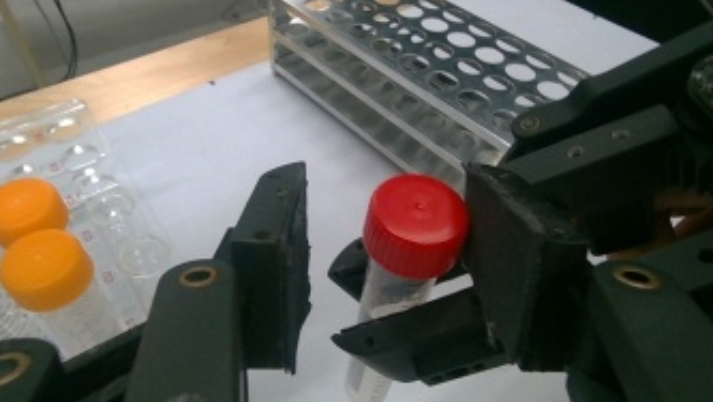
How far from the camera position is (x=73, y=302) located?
126 mm

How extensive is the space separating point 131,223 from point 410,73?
0.175 meters

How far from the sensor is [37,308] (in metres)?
0.121

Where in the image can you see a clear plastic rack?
[22, 152]

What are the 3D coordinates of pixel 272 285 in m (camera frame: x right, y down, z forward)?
(-0.014, 0.014, 0.076)

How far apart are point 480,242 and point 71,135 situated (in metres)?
0.217

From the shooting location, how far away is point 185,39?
168.5 cm

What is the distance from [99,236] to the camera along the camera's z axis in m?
0.188

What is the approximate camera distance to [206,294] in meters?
0.067

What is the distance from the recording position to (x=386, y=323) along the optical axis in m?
0.114

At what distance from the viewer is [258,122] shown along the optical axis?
349 millimetres

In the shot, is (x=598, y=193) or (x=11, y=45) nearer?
(x=598, y=193)

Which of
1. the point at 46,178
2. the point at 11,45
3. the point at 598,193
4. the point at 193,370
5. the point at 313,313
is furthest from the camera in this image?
the point at 11,45

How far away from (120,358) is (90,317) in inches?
3.38

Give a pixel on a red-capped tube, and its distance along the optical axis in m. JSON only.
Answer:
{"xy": [399, 268], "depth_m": 0.097}

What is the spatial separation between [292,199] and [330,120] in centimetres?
27.6

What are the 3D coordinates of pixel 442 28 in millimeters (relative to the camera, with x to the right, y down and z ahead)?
(58, -117, 316)

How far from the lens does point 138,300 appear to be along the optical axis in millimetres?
172
